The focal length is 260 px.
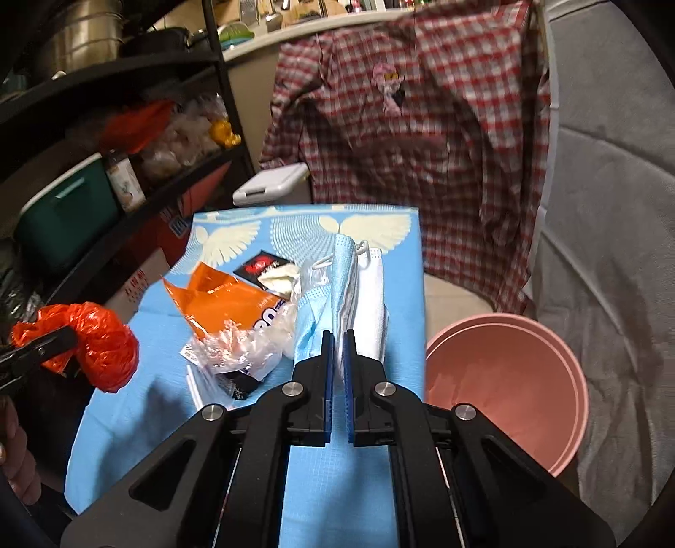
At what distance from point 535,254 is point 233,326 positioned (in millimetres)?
512

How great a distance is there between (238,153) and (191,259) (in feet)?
1.598

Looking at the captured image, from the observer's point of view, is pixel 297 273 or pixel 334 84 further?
pixel 334 84

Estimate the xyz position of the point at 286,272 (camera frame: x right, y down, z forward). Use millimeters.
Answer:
(-64, -4, 318)

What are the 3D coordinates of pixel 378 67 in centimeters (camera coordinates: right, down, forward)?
(10.6, -54.2, 50.5)

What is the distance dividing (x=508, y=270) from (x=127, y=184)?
90.9 cm

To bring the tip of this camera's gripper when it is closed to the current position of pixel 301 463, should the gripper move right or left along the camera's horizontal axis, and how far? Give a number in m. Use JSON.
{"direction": "left", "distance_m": 0.031}

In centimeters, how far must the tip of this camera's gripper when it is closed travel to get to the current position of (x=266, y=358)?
12.7

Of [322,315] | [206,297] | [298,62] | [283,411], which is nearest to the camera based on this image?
[283,411]

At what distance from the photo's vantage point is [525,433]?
0.284 meters

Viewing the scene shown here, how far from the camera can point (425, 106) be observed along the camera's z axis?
49.6 cm

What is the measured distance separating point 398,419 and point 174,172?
2.648 feet

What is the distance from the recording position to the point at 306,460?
0.588ft

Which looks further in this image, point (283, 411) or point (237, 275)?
point (237, 275)

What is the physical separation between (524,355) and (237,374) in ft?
1.272

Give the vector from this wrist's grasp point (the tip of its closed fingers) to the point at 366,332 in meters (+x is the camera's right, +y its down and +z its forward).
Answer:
(0.015, -0.006, 0.007)

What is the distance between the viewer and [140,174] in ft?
1.669

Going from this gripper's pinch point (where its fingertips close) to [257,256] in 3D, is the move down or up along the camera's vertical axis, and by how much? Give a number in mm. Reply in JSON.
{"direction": "up", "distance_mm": 73}

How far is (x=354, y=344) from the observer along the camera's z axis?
10.8cm

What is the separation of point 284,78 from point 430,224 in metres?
0.640

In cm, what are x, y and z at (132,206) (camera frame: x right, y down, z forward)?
(-45.7, -15.7, 42.9)

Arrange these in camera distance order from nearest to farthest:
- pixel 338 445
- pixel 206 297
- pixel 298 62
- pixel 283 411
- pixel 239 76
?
pixel 283 411 → pixel 338 445 → pixel 206 297 → pixel 298 62 → pixel 239 76

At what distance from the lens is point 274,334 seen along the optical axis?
245 mm

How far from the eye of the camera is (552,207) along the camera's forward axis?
312mm

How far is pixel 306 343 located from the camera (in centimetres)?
13.9

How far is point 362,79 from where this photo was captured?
0.561 metres

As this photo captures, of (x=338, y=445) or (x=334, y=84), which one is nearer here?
(x=338, y=445)
